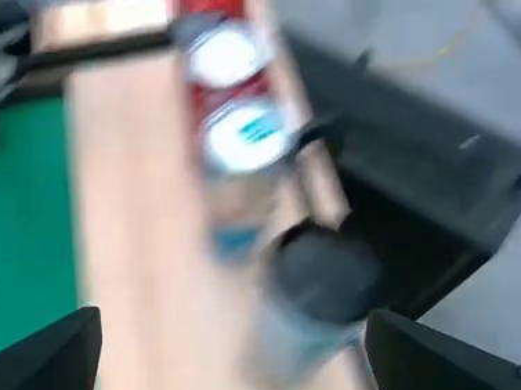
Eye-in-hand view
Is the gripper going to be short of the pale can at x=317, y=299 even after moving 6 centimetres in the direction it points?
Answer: yes
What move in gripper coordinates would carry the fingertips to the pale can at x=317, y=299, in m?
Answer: right by 0.042 metres, down by 0.033 metres and forward by 0.081 metres
